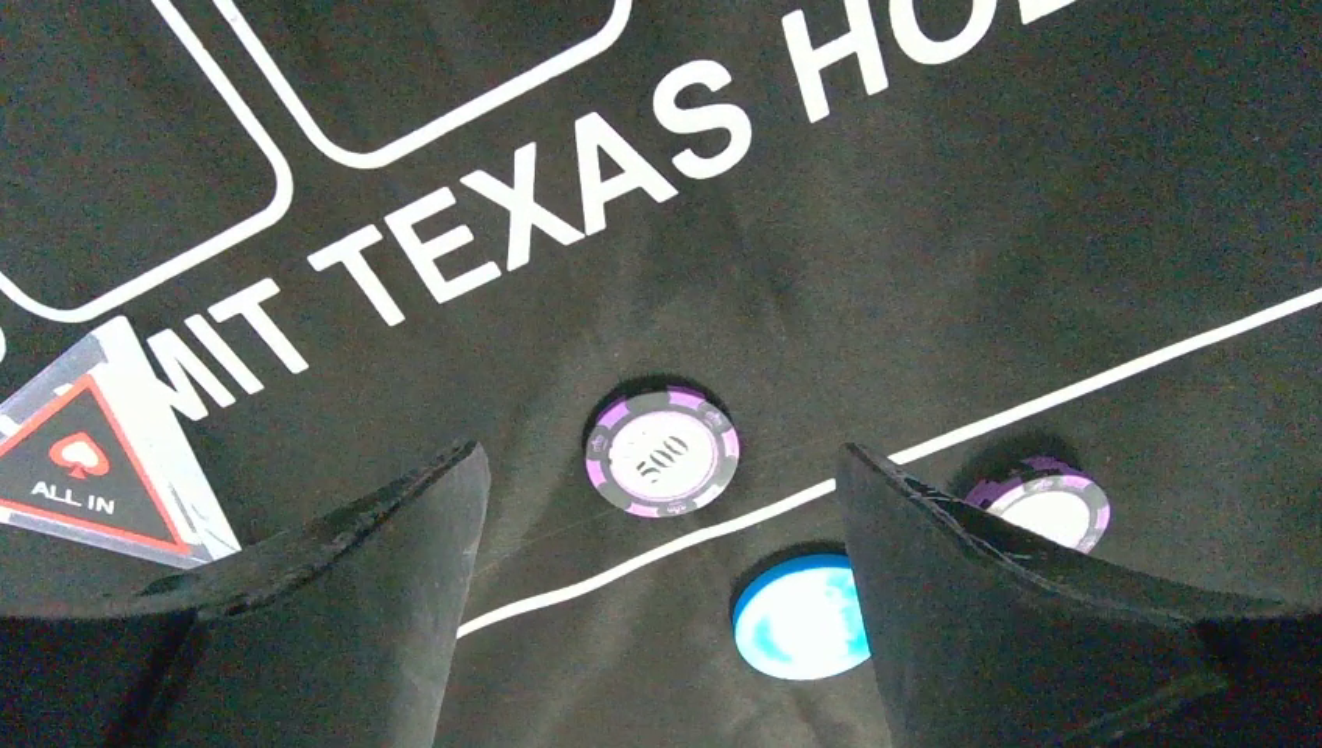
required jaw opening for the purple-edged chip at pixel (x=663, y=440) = 40 mm
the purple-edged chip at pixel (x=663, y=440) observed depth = 170 mm
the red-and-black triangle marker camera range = 158 mm
